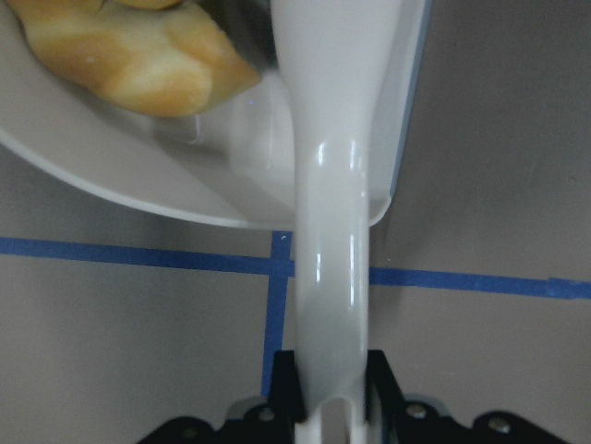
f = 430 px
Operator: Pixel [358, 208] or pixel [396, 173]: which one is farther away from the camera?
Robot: pixel [396, 173]
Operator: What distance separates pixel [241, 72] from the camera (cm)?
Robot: approx. 15 cm
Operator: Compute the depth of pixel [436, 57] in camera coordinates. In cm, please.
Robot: approx. 18 cm
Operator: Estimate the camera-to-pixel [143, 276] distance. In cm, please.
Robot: approx. 22 cm
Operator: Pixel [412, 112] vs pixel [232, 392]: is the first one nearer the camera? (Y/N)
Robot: Y
